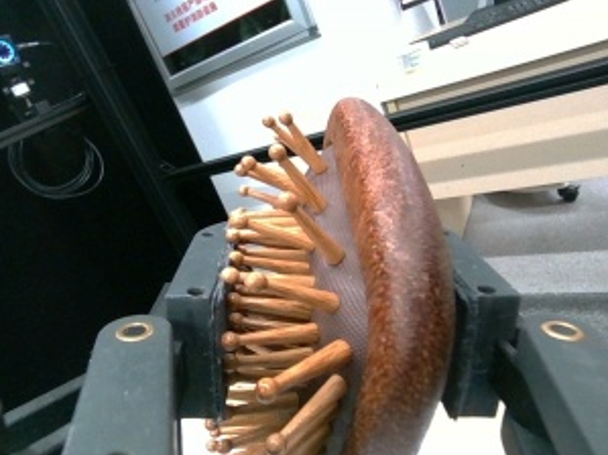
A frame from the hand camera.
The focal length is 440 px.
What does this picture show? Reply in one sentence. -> A dark gripper holds a brown hairbrush with wooden, ball-tipped bristles in a room with a pale desk, a keyboard and a sign with red writing in the background.
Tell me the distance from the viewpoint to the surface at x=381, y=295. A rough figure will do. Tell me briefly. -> Estimated at 3 inches.
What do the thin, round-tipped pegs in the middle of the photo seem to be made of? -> They seem to be made of wood.
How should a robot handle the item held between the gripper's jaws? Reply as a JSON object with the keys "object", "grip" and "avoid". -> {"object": "hairbrush", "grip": "hold it firmly but gently by its solid body or handle", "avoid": "bending or snapping the bristles"}
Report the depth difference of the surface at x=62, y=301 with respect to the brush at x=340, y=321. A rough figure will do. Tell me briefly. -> Looks like 49 inches.
